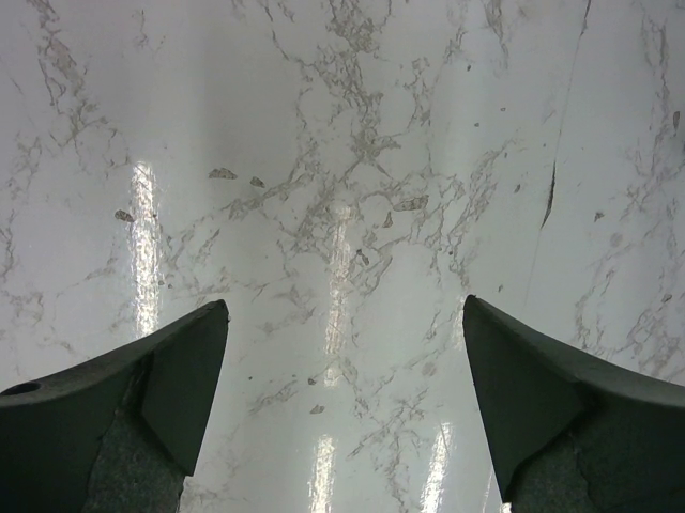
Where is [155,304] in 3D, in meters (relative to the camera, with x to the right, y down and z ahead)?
(-0.121, 0.029, 0.263)

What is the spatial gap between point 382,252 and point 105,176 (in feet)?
0.58

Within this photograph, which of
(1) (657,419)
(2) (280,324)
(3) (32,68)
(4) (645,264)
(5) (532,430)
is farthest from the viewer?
(4) (645,264)

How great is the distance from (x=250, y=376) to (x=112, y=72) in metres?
0.21

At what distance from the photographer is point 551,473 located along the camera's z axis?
3.37 inches

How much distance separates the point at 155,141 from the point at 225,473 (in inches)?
9.42

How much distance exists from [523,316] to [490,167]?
131 millimetres

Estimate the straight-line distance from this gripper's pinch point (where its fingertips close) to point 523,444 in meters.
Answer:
0.07

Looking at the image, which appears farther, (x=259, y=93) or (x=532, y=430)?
(x=259, y=93)

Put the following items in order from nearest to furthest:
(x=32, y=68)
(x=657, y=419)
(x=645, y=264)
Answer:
(x=657, y=419)
(x=32, y=68)
(x=645, y=264)

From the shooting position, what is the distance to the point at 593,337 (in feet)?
1.24

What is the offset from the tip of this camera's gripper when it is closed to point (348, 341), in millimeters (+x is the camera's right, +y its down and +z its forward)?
(2, 43, 159)

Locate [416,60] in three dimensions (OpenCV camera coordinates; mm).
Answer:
(44, -127, 267)

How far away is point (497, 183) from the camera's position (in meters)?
0.31

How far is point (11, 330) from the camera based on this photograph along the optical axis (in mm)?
243

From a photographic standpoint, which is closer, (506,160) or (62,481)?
(62,481)

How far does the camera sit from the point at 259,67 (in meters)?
0.24

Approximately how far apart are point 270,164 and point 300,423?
0.19 metres

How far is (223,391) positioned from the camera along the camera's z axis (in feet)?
0.95

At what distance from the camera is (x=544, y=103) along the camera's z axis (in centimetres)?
30.1

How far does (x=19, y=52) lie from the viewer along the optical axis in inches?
8.30

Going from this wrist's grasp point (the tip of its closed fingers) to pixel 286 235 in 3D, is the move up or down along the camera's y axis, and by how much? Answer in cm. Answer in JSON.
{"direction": "up", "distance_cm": 3.3}

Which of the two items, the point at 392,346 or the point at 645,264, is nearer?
the point at 392,346

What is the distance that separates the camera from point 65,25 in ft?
0.70

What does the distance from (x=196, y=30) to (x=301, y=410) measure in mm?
259

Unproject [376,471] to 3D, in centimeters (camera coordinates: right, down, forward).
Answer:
(2.3, 17.9, 34.9)

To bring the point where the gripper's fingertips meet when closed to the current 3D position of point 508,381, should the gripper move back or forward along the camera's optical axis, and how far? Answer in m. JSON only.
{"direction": "back", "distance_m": 0.042}
